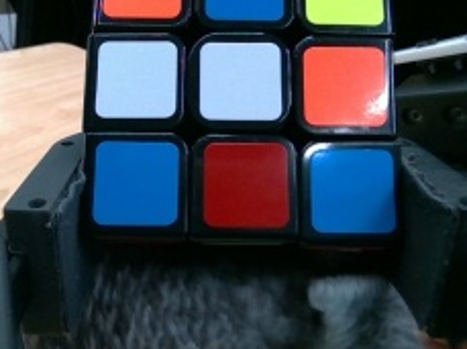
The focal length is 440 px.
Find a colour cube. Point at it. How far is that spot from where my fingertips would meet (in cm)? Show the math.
Where the fingertips would meet: at (224, 162), depth ≈ 11.2 cm
Colour cube: at (241, 109), depth ≈ 8.6 cm
Forward = object depth − fingertip depth = 8.6 − 11.2 = -2.6 cm
Right of the fingertips ≈ 0.1 cm
Down from the fingertips ≈ -1.1 cm
Total distance = √(forward² + right² + down²) = √((-2.6)² + 0.1² + (-1.1)²) = 2.8 cm
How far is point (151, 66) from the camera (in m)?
0.088
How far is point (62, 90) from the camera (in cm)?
52.9
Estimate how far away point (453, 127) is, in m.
0.180
